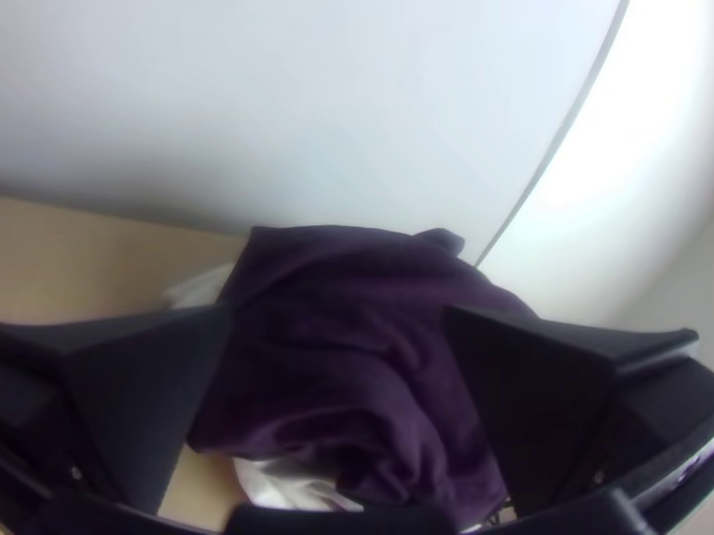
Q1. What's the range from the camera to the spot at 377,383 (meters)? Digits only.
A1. 0.141

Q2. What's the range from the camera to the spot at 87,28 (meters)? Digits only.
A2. 0.253

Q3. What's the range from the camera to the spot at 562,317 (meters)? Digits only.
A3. 0.988

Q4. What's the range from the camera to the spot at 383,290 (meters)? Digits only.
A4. 0.173

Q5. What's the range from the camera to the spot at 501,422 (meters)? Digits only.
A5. 0.076

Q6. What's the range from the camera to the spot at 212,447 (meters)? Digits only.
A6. 0.142

